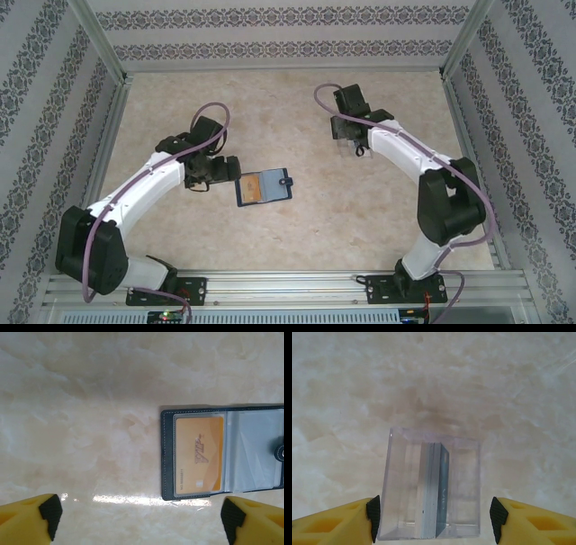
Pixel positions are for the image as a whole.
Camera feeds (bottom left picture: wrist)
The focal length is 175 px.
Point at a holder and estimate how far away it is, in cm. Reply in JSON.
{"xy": [167, 456], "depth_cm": 19.4}
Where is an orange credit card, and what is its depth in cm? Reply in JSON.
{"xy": [199, 454], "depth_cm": 19.6}
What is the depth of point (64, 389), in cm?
17.5
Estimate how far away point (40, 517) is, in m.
0.076
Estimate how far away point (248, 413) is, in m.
0.196
